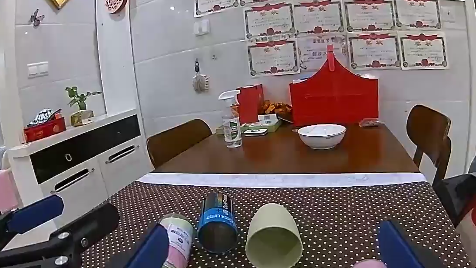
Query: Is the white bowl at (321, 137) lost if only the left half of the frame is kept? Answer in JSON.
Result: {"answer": "yes"}
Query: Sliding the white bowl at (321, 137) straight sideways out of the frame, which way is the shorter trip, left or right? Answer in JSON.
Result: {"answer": "right"}
